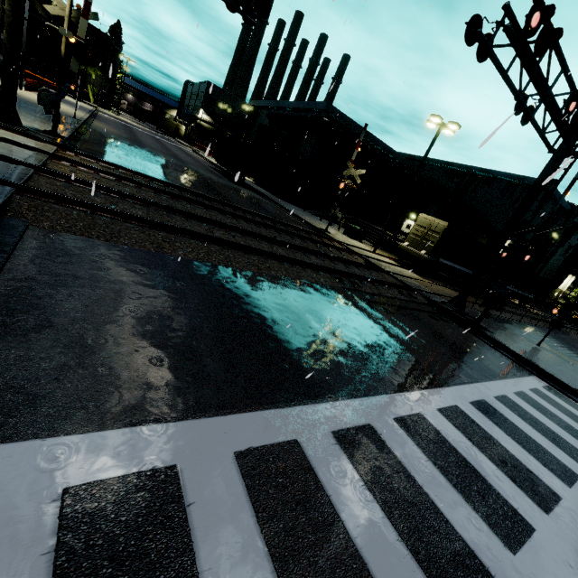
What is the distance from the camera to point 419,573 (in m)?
2.65

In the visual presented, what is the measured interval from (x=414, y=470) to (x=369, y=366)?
2.25m

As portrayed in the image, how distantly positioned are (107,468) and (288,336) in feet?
11.9

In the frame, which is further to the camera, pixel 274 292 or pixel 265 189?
pixel 265 189

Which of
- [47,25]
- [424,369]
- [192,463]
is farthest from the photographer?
[47,25]

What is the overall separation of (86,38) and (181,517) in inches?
2972

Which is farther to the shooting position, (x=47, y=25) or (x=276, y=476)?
(x=47, y=25)

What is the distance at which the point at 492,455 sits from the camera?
190 inches

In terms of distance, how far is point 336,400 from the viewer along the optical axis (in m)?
4.45

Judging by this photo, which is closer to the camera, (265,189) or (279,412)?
(279,412)

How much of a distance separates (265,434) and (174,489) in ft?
3.71

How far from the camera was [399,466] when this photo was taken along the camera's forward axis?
375 centimetres

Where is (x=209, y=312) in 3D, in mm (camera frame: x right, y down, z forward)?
(-1431, 433, 5234)

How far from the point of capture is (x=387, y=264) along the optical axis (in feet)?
65.2

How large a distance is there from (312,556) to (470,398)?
5606 millimetres

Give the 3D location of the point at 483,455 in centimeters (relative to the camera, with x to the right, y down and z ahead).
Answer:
(319, 273, 473)

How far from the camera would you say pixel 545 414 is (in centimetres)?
750

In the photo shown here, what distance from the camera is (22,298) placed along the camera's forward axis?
3.69 metres

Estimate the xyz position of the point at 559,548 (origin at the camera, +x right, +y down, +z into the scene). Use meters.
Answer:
(3.38, 3.24, 3.61)

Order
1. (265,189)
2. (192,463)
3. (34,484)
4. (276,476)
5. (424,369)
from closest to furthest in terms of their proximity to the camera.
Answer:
1. (34,484)
2. (192,463)
3. (276,476)
4. (424,369)
5. (265,189)

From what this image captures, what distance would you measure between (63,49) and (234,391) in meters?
15.5

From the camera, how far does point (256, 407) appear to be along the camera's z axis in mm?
3650

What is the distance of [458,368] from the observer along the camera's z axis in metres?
7.88
